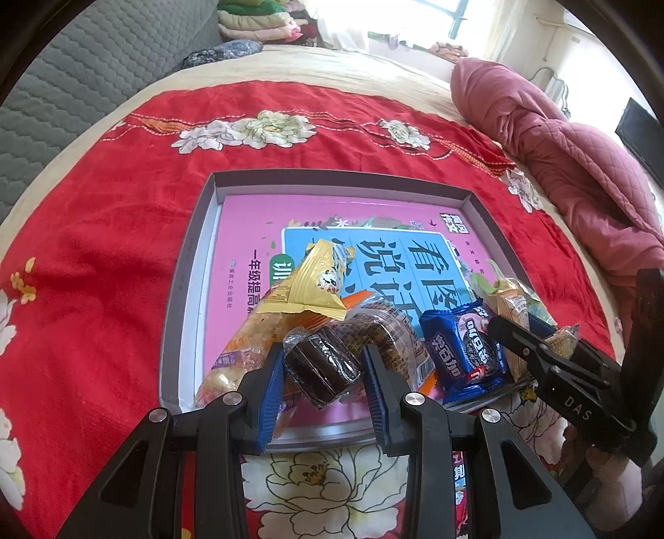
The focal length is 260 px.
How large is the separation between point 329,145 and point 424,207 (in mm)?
147

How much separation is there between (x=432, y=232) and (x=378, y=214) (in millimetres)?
61

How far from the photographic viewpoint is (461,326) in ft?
0.515

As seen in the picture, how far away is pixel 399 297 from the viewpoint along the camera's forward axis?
19.6 cm

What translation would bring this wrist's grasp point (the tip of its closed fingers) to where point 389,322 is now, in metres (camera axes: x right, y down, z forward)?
(0.033, -0.014, 0.001)

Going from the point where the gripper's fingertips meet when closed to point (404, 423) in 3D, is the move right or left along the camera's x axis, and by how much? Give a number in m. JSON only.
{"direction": "right", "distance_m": 0.025}

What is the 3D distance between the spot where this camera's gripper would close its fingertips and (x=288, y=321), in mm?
25

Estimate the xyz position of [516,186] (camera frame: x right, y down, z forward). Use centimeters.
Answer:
(37.3, -19.2, 37.4)

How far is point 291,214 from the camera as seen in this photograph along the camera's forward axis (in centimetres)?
23.0

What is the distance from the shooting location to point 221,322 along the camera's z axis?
0.532 feet

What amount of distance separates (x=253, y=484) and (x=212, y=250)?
17.3cm

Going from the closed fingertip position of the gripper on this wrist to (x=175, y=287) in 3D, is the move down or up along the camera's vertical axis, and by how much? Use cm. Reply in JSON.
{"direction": "up", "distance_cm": 3.3}

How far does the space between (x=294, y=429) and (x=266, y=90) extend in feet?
1.822

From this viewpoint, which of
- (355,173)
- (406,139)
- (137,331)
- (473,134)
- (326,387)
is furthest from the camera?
(473,134)

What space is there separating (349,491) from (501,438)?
108 mm

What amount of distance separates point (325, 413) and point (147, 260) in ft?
0.562

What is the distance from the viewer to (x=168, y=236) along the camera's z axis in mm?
185

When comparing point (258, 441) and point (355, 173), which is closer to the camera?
point (258, 441)

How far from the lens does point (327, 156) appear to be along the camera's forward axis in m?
0.291

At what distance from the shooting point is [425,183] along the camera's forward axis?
10.14 inches

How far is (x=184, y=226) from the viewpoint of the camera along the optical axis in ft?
0.648

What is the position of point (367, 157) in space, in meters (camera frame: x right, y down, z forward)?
(0.053, -0.164, 0.300)

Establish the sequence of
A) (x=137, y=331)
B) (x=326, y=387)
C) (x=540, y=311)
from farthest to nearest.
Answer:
(x=540, y=311)
(x=137, y=331)
(x=326, y=387)

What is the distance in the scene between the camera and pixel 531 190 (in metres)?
0.388

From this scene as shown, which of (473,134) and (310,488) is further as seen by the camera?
(473,134)

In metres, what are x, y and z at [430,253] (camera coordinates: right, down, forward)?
(0.099, -0.030, 0.231)

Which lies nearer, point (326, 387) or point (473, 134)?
point (326, 387)
